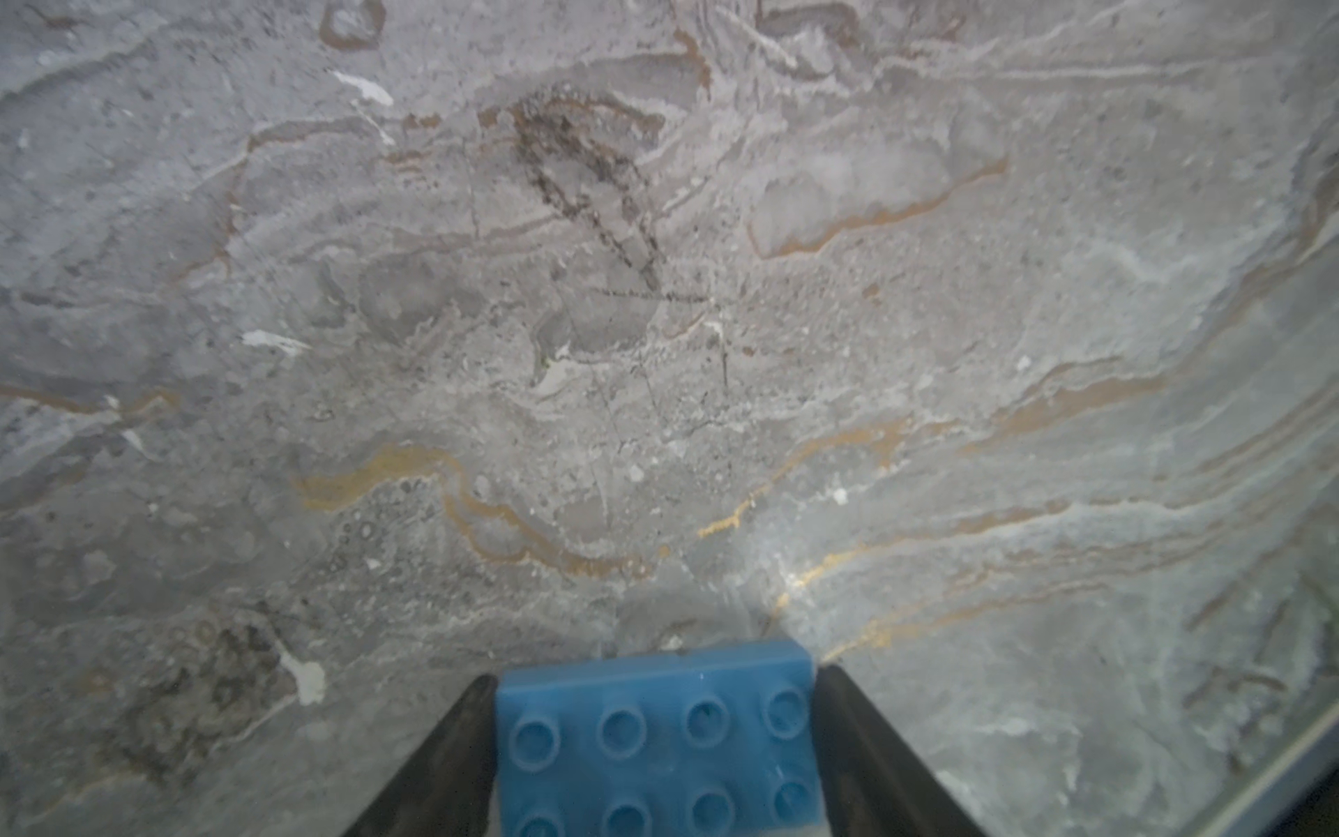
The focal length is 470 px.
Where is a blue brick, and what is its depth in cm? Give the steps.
Location: (662, 745)
Edge pixels: (499, 758), (810, 733)
Size in pixels = √((810 - 499)² + (758 - 733)²) = 312 px
Real size ≈ 6.0 cm
Distance = focal length × real size / size in pixels = 470 × 6.0 / 312 = 9.0 cm
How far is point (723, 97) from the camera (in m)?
0.109
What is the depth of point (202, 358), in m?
0.096
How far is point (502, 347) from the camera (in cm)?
10.2
